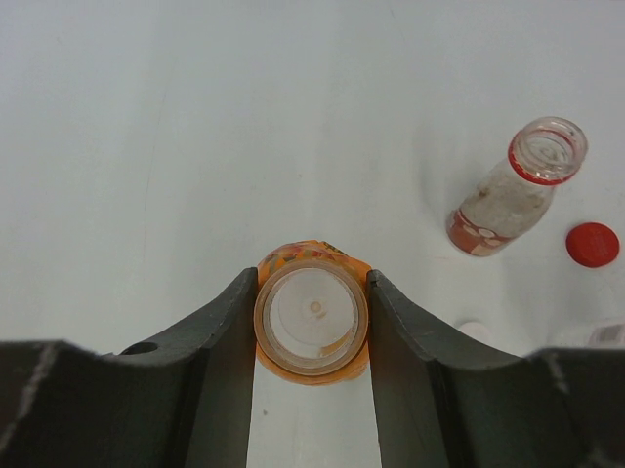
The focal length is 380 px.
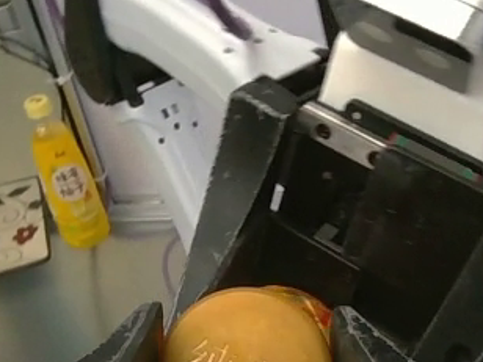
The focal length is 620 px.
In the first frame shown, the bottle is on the right.
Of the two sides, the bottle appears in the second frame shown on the left.
